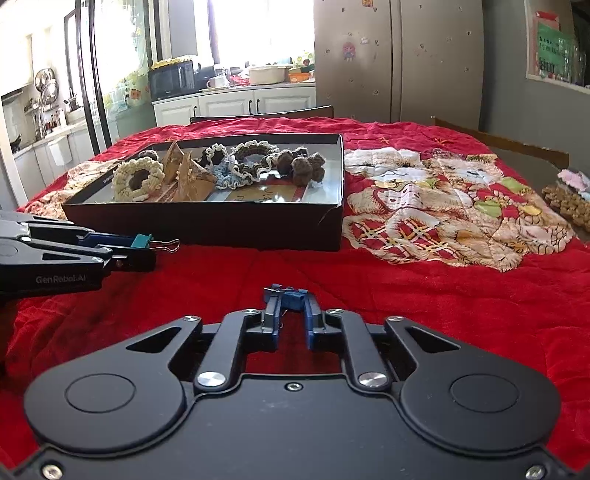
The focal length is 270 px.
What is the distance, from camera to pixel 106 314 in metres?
0.162

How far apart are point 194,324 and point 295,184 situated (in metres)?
0.240

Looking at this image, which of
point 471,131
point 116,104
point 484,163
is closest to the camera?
point 484,163

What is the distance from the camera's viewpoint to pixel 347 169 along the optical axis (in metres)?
0.356

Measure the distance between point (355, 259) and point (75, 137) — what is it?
299.8cm

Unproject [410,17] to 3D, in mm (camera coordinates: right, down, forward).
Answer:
(578, -1063, 957)

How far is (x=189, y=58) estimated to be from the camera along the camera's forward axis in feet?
5.522

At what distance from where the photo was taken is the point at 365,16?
3.312 ft

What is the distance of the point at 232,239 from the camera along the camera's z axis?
0.731 feet

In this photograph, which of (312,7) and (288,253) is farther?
(312,7)

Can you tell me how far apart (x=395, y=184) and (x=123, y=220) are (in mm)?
302

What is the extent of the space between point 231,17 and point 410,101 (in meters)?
1.722

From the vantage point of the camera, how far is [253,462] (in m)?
0.033

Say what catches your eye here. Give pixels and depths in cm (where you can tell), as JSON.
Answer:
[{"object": "blue binder clip", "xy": [285, 293]}, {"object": "red-covered desk", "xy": [423, 306], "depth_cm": 15.9}]

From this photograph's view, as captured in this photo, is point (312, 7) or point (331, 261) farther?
point (312, 7)

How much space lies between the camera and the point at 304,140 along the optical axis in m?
0.378

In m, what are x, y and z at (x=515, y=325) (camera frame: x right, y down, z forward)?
(0.150, 0.063, 0.132)

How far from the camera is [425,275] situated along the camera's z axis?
0.594ft
